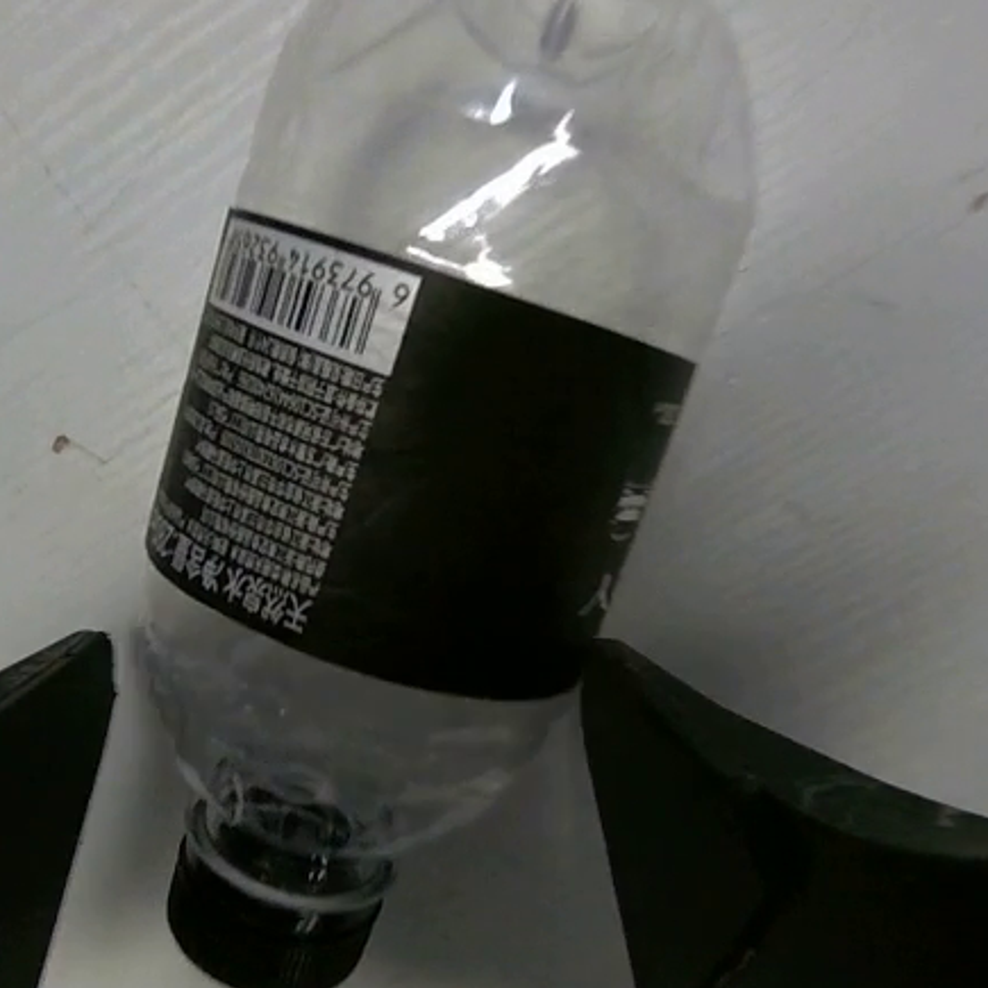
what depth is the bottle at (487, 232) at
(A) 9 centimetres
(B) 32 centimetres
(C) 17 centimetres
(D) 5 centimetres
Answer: A
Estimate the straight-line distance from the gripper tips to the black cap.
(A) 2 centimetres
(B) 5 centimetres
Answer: B
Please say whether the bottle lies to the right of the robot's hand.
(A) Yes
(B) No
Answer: A
